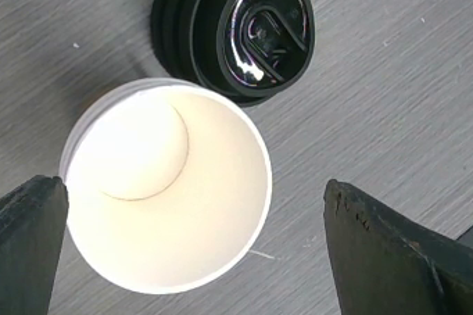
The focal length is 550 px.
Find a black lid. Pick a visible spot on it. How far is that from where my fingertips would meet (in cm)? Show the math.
Where the fingertips would meet: at (192, 189), depth ≈ 14.9 cm
Black lid: at (233, 22), depth ≈ 28.4 cm
Ahead = object depth − fingertip depth = 28.4 − 14.9 = 13.5 cm
Right of the fingertips ≈ 1.8 cm
Down from the fingertips ≈ -7.0 cm
Total distance = √(ahead² + right² + down²) = √(13.5² + 1.8² + (-7.0)²) = 15.3 cm
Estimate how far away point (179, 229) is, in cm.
27.0
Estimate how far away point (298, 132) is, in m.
0.37
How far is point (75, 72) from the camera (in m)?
0.32
